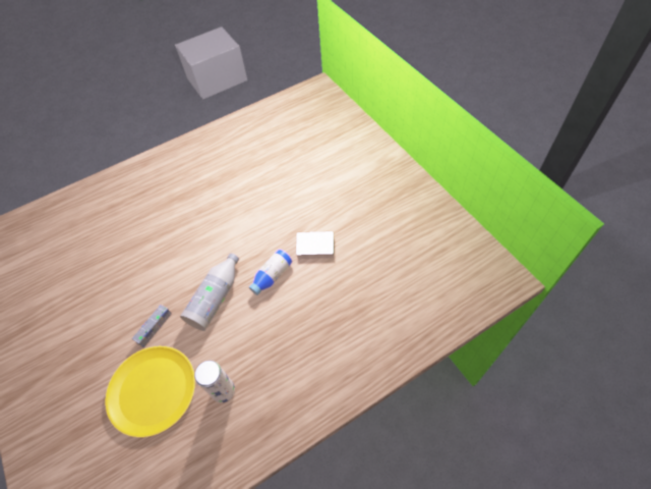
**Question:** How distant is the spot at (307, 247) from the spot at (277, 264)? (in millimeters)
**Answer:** approximately 99 mm

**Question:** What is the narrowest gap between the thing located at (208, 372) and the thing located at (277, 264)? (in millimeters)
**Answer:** approximately 206 mm

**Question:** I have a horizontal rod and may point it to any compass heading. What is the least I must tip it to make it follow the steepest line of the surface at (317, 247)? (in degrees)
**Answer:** approximately 0°

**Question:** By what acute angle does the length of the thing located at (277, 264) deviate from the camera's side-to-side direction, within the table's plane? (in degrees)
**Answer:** approximately 53°

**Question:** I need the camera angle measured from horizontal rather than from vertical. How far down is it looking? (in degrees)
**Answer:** approximately 57°

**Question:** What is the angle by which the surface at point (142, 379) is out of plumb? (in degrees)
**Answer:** approximately 90°

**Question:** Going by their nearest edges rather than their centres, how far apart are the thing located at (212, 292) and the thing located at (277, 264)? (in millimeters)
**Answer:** approximately 41 mm

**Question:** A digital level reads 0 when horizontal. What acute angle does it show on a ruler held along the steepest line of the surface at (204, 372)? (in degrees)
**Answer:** approximately 0°

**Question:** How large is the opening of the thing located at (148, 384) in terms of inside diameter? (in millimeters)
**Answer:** approximately 191 mm

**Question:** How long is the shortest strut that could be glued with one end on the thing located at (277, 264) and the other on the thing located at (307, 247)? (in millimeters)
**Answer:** approximately 22 mm

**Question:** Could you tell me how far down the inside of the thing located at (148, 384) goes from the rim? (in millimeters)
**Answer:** approximately 12 mm

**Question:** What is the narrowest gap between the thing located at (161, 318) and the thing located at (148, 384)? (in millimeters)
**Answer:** approximately 10 mm

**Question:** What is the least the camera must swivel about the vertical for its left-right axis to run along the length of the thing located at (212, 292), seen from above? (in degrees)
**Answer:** approximately 66°

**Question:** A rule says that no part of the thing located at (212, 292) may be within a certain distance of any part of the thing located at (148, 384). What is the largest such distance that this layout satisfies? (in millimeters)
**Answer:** approximately 65 mm

